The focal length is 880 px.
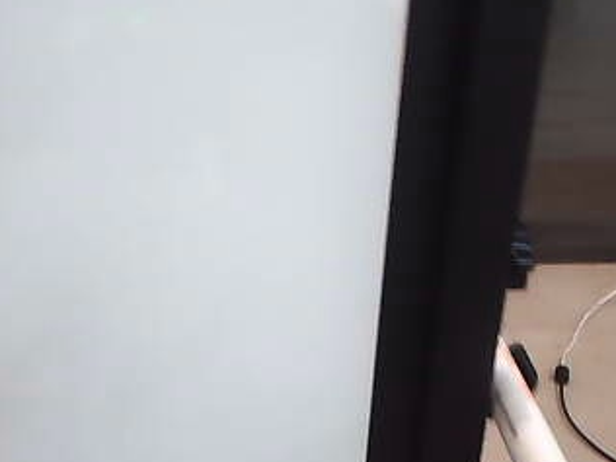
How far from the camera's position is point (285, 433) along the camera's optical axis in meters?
0.324

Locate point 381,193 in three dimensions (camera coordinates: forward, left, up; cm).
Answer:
(28.5, -2.3, 1.2)

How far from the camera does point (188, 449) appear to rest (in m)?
0.323

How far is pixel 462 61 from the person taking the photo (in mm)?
258

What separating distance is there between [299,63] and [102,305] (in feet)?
0.344

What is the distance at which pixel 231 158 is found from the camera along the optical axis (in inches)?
10.85

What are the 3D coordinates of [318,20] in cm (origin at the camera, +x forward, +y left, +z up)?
(25.9, -0.3, 6.2)

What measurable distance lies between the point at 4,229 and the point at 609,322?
2161 millimetres

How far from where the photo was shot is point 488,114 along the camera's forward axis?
261 mm

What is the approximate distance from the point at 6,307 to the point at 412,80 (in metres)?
0.152

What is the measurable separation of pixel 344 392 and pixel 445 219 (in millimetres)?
79

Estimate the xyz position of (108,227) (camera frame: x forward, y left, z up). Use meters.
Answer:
(0.282, 0.064, 0.001)

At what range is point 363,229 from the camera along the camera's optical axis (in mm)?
290

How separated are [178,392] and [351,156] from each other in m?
0.106

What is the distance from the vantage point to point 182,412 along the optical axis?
0.316 meters

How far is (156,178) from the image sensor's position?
0.276 metres

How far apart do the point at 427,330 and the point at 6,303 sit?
14.0 cm

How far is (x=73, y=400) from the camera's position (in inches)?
12.21
